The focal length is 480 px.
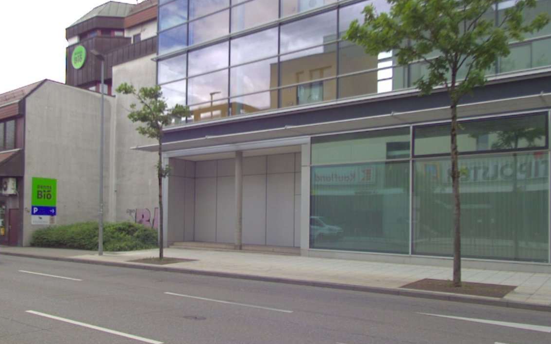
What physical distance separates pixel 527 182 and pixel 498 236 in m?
1.63

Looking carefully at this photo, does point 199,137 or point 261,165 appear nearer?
point 199,137

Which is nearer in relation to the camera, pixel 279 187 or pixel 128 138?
pixel 279 187

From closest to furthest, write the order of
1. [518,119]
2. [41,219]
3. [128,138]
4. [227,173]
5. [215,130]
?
[518,119] < [215,130] < [227,173] < [41,219] < [128,138]

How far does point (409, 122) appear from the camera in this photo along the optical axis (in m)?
16.7

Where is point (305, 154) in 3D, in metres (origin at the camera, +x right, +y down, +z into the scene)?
(1.15, -0.68, 20.46)

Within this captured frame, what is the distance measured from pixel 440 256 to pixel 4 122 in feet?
74.2

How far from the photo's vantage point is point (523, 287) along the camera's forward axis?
10.6 m

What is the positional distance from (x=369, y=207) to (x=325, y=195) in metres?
1.68

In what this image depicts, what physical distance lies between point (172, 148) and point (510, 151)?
13.3 meters

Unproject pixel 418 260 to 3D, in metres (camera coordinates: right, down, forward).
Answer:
(4.34, 2.67, 15.71)

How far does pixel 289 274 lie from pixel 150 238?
11723mm

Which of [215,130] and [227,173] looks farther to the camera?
[227,173]

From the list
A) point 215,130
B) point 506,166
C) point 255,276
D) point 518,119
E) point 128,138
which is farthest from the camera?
point 128,138

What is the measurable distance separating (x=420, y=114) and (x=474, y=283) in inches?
246

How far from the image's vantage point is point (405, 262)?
1519 centimetres

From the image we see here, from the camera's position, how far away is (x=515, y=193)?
14740mm

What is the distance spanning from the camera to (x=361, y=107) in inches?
679

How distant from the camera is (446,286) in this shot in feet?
34.9

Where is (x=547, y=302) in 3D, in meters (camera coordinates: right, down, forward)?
(4.82, 2.30, 9.46)

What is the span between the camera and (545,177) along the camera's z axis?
14315 millimetres

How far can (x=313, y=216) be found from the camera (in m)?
18.1

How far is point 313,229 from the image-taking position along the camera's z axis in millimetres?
17951
